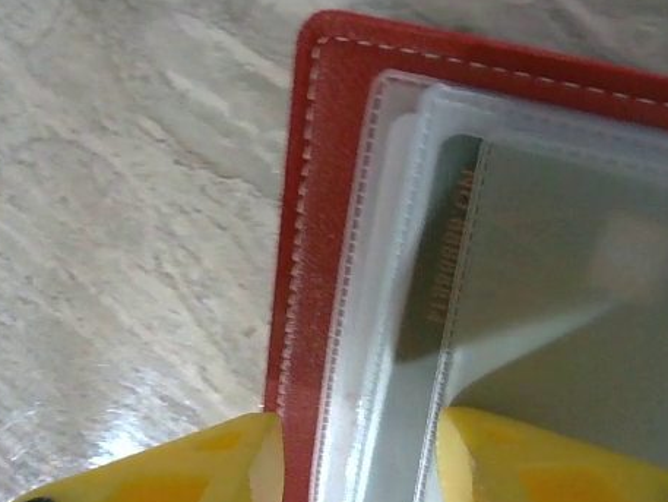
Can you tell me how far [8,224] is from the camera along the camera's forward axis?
0.131 m

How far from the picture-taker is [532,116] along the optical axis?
0.235ft

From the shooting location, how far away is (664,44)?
6.9cm

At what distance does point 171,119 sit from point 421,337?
0.058 m

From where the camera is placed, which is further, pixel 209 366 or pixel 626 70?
pixel 209 366

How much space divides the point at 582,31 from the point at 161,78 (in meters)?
0.068

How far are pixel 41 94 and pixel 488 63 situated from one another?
8.6 centimetres

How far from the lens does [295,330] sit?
108 millimetres

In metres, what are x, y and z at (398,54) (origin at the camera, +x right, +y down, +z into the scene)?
(0.009, -0.027, 0.078)

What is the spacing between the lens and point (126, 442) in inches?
5.81

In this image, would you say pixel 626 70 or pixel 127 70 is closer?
pixel 626 70

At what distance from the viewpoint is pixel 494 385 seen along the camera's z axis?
0.088m

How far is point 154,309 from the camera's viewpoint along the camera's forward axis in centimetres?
12.4

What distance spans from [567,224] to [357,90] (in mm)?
35

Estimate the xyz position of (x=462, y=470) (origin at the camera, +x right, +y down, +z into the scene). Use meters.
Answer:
(0.018, 0.030, 0.079)

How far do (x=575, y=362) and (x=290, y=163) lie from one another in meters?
0.053

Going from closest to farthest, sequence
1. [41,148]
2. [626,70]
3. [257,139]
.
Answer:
[626,70], [257,139], [41,148]

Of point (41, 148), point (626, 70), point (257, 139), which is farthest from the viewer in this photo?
point (41, 148)

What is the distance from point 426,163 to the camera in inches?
3.12

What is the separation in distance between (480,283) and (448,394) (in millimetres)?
21

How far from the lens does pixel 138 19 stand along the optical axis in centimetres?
9.6

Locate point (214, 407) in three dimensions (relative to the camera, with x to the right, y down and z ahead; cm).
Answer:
(-2.6, 3.4, 12.9)
